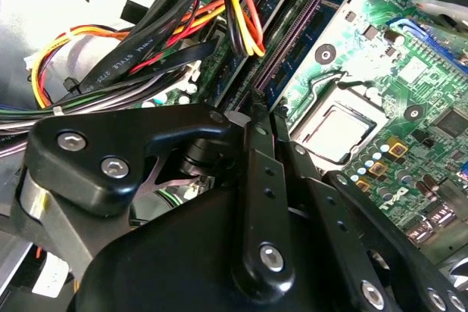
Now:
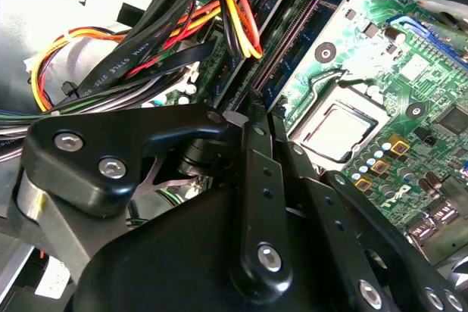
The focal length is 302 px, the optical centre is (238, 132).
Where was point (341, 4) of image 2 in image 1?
[341, 6]
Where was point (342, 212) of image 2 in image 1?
[344, 212]
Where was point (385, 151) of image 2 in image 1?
[383, 153]
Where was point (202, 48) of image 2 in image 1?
[205, 46]
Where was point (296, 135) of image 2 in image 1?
[295, 135]
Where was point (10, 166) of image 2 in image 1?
[9, 162]
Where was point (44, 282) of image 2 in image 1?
[41, 281]
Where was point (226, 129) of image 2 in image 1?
[228, 129]
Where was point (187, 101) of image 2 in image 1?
[187, 101]
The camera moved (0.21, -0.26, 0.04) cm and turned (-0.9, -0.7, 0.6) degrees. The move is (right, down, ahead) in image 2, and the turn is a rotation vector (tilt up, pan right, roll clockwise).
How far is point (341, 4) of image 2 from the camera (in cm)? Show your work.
In image 1: (341, 6)
Lens distortion: small
With the camera's turn undone = (341, 6) rotated by (0.9, 0.7, -0.6) degrees = (344, -1)
Parallax in y = -1 - 4 = -5 px, too small to triangulate
Depth ≈ 14.0 cm
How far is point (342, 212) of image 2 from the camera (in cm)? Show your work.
In image 1: (344, 212)
Lens distortion: small
With the camera's turn undone = (344, 212) rotated by (0.9, 0.7, -0.6) degrees = (349, 206)
Parallax in x = 349 - 342 = 7 px, too small to triangulate
Depth ≈ 9.1 cm
